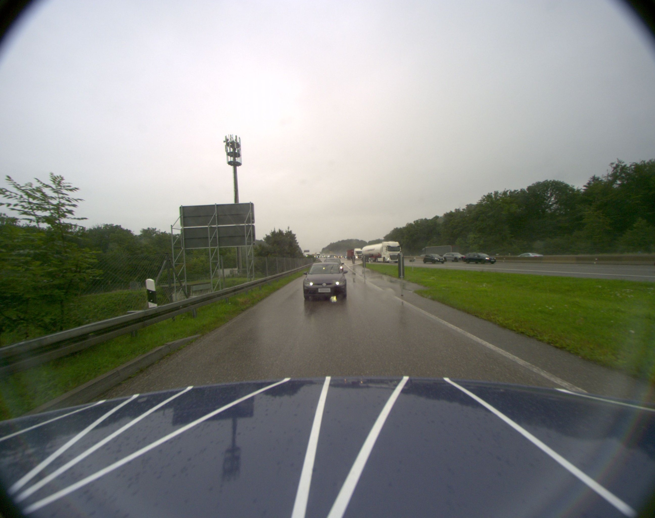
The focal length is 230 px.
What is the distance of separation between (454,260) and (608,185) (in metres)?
67.2

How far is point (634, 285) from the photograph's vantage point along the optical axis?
8.79 meters

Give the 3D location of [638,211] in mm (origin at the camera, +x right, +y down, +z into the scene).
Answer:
(87484, -14152, 64858)

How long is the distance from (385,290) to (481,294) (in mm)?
3992

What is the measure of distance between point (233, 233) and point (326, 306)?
27.8 feet

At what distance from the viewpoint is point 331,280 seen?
917cm

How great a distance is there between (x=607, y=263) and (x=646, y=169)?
72156 millimetres

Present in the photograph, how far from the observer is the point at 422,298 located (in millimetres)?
9014

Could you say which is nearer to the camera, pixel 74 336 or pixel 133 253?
pixel 74 336

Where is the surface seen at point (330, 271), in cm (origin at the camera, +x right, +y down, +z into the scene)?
(8, 45, 1053)

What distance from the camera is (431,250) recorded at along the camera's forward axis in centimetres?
7861

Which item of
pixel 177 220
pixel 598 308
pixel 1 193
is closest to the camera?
pixel 1 193

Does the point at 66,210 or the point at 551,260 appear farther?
the point at 551,260

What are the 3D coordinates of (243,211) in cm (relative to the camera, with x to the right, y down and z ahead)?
(-511, -299, 1373)

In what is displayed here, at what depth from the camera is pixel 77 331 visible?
3.65 m

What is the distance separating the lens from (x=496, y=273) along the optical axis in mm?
15026

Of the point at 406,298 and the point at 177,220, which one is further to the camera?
the point at 177,220

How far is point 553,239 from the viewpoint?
241 ft

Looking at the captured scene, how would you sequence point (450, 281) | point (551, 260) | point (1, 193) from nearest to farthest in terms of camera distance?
1. point (1, 193)
2. point (450, 281)
3. point (551, 260)

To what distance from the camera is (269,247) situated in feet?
116

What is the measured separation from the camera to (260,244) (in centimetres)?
3552

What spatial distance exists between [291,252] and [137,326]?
3206 cm

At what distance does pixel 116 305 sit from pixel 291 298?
256 inches
